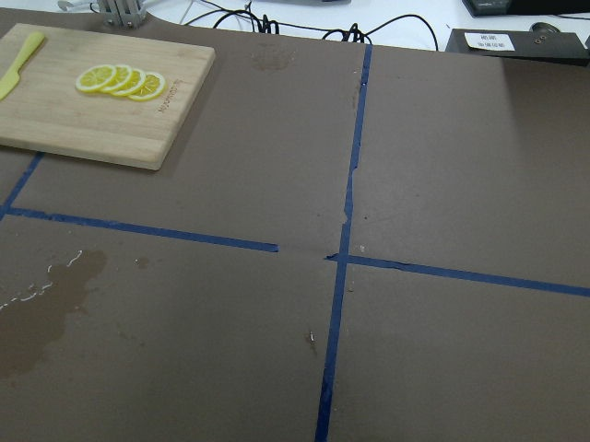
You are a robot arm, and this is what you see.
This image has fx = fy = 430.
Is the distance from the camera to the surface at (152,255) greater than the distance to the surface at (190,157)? Nope.
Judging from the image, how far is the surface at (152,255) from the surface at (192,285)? 6.0 cm.
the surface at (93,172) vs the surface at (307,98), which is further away The surface at (307,98).
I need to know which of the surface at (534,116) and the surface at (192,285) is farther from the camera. The surface at (534,116).
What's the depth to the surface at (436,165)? 54.1 cm.
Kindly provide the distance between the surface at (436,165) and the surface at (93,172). 42.8 cm.
